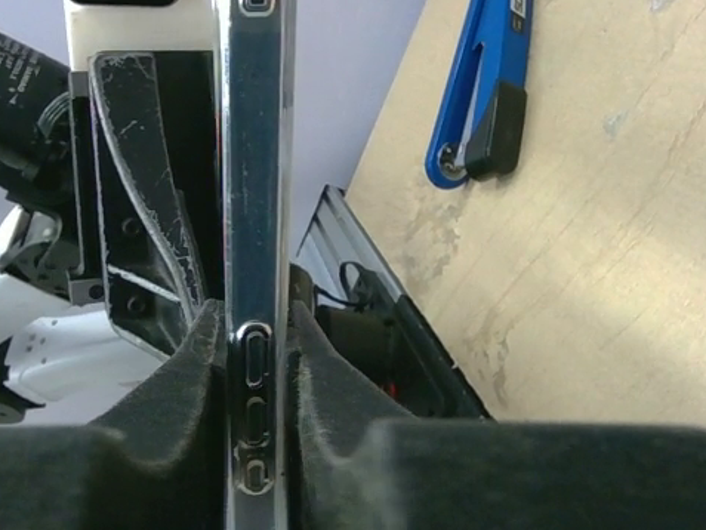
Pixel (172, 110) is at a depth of 22.5cm.
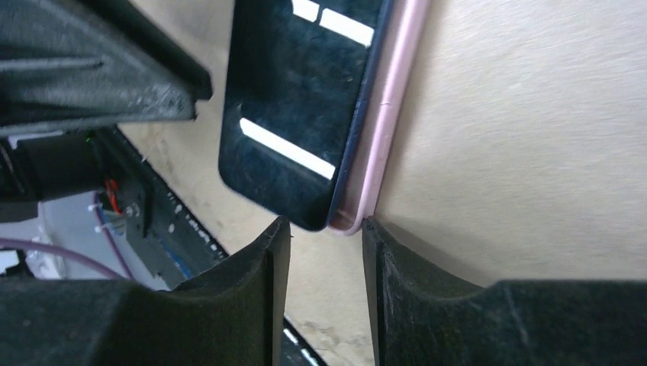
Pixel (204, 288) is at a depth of 7.0cm.
